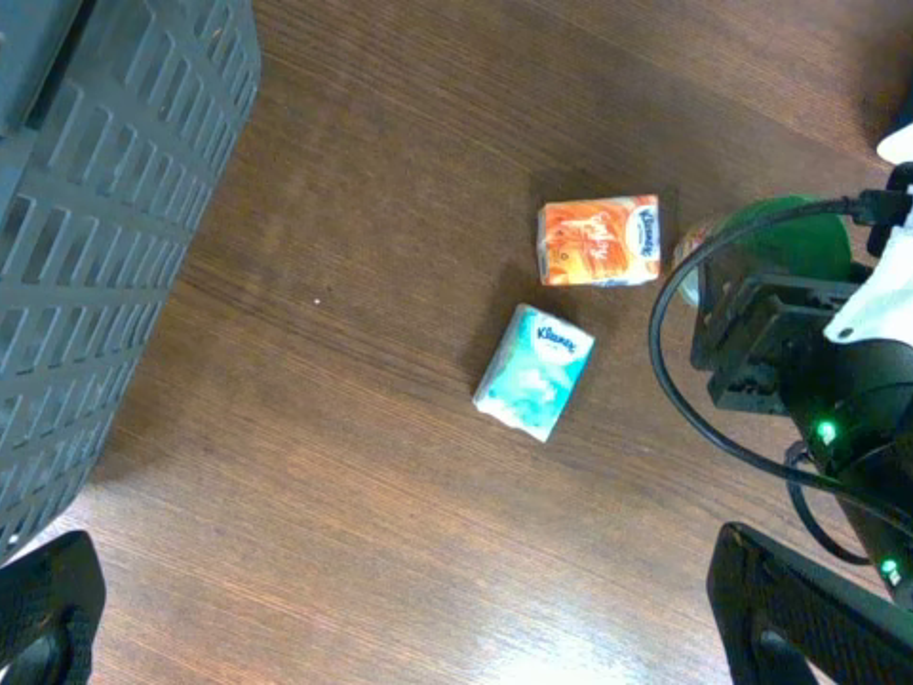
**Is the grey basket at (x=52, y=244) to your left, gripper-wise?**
Yep

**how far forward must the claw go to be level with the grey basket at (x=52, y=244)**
Approx. 13.3 cm

